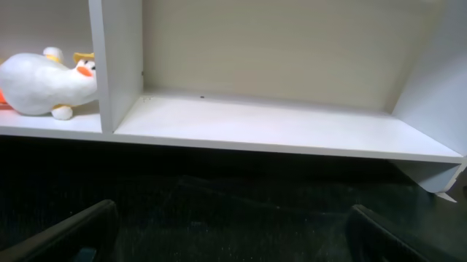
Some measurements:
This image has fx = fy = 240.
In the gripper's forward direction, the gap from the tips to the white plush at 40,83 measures 7.9in.
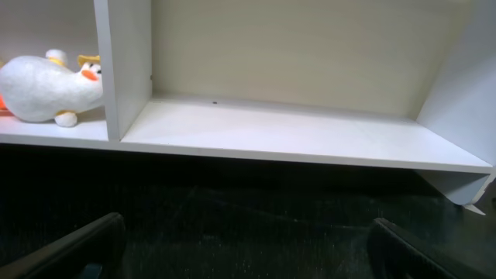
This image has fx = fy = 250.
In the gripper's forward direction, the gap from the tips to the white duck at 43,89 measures 7.9in.
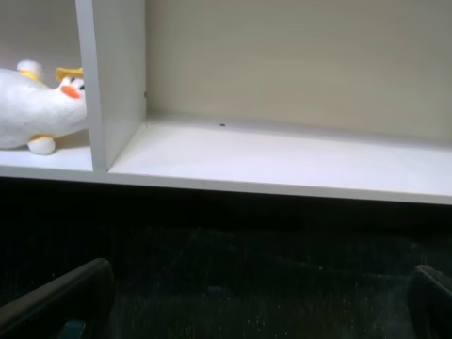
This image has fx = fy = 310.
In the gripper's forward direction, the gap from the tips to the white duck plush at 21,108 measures 8.0in.
